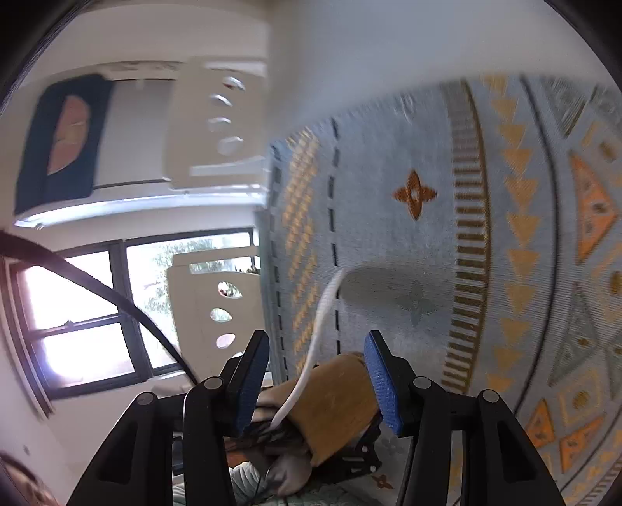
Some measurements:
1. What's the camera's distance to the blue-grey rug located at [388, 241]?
It's about 219 millimeters away.
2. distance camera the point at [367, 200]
232 millimeters or so.
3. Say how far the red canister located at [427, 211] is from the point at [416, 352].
I can't answer that: there isn't a red canister in the photo.
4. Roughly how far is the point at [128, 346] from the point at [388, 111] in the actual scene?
roughly 1868 millimeters
